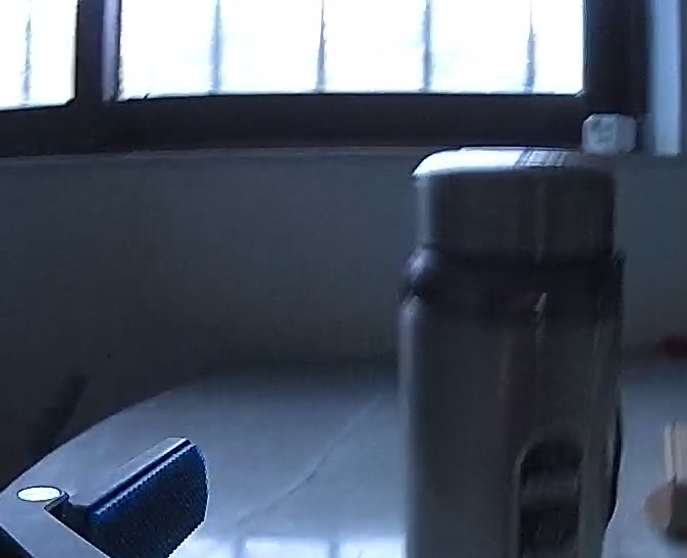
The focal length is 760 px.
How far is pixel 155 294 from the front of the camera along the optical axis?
871mm

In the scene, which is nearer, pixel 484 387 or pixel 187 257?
pixel 484 387

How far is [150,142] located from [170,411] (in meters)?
0.41

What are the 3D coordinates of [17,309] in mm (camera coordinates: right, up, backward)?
(-405, -38, -882)

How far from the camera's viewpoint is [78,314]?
879 millimetres

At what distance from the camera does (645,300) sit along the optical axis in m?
0.87

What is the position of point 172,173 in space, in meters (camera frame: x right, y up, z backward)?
(-0.198, 0.119, -0.855)

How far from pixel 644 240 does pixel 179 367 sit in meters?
0.57

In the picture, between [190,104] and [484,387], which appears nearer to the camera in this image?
[484,387]

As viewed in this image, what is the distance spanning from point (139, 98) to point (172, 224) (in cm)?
22.0

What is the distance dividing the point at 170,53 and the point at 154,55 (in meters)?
0.02

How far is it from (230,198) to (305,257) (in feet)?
0.36

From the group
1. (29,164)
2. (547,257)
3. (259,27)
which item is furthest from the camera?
(259,27)

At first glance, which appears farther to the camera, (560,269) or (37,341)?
(37,341)

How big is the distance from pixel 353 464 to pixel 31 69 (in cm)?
77.6

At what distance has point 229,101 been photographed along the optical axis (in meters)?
0.97

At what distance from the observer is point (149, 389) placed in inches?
34.86

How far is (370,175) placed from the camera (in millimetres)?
857

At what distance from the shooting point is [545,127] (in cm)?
97.5

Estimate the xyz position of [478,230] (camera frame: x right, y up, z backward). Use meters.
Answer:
(0.044, 0.016, -0.244)

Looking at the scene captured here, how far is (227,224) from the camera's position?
86.2 cm

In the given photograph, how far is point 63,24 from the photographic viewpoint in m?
1.01

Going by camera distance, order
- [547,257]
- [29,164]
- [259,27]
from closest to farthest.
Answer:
[547,257]
[29,164]
[259,27]
